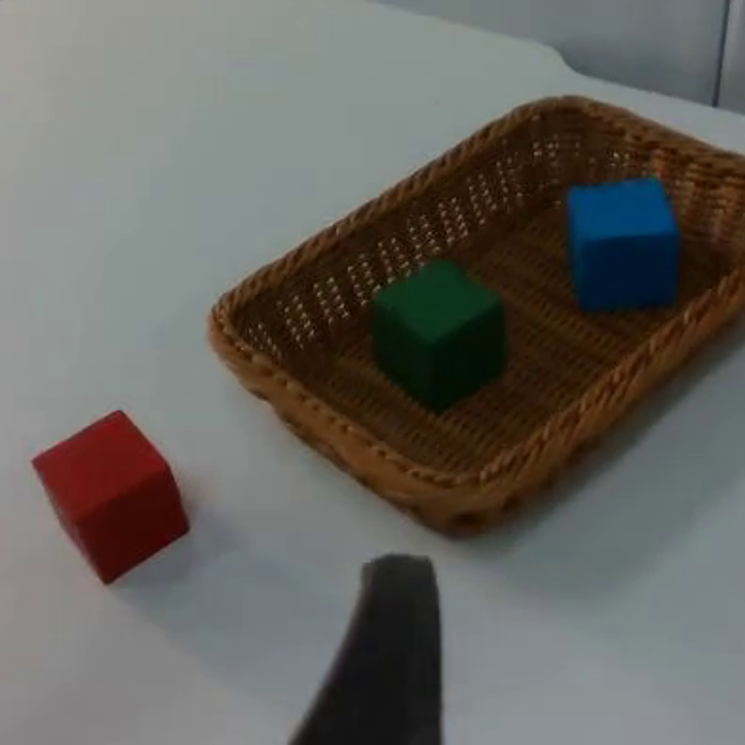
Question: Between the claim that the blue cube near (624,240) is further left than the green cube near (438,322) and the claim that the green cube near (438,322) is further left than the blue cube near (624,240), which is mistaken, the first claim or the second claim?
Answer: the first claim

Question: Swinging the camera to the right, is the red cube near (113,493) lost from view earlier or later than the middle of the current shot?
Answer: earlier

Question: If the red cube near (113,493) were packed so it is in the same image column as the green cube near (438,322), would that mean pushing it left?
Answer: no

Question: If a horizontal line sweeps up the photo from its bottom edge, which would it touch first, the green cube near (438,322) or the red cube near (113,493)?
Answer: the red cube

